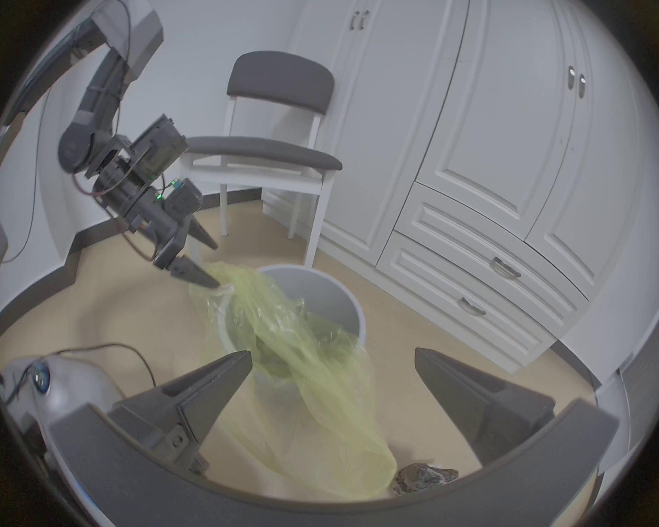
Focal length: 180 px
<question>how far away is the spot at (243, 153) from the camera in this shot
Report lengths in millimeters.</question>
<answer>300 mm</answer>
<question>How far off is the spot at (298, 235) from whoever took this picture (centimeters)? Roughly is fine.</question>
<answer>95 cm</answer>
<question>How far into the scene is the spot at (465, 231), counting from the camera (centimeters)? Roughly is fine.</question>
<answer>47 cm</answer>
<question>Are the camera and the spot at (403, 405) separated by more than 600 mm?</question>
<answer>no</answer>
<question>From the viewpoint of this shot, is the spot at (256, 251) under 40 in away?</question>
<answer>yes</answer>
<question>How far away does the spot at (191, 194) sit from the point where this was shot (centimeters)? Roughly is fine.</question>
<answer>18 cm</answer>
